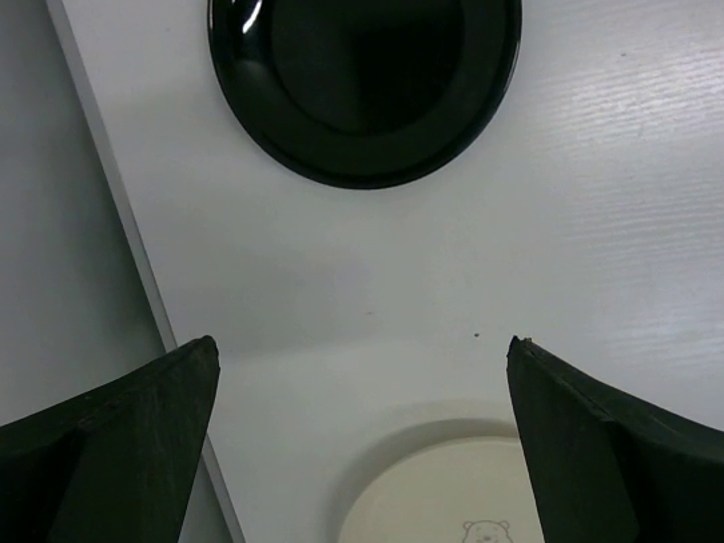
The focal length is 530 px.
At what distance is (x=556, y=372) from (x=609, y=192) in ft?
0.64

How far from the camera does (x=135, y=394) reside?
103mm

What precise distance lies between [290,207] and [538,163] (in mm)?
137

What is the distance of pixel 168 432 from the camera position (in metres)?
0.12

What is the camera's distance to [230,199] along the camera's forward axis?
30.3cm

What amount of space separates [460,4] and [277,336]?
0.21 m

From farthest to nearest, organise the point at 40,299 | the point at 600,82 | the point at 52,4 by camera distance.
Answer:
the point at 40,299
the point at 52,4
the point at 600,82

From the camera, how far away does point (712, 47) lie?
24.6cm

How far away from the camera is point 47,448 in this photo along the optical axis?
0.08 m

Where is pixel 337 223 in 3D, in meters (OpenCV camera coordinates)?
(-0.014, -0.027, 0.298)

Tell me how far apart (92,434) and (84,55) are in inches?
10.68

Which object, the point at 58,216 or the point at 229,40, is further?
the point at 58,216

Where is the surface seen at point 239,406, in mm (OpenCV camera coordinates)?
(-80, 88, 343)

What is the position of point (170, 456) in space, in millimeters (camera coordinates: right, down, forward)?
(-43, 41, 117)

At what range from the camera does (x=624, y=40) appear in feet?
0.82

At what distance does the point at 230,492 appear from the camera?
0.36 metres

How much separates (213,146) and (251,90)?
4.3 centimetres

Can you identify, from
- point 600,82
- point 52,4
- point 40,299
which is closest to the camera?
point 600,82

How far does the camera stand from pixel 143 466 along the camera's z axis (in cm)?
10.5

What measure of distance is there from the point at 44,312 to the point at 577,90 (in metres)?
0.32

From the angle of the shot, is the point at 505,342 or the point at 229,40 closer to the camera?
the point at 229,40

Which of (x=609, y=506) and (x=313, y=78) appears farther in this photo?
(x=313, y=78)

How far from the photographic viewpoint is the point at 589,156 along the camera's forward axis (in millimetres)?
268
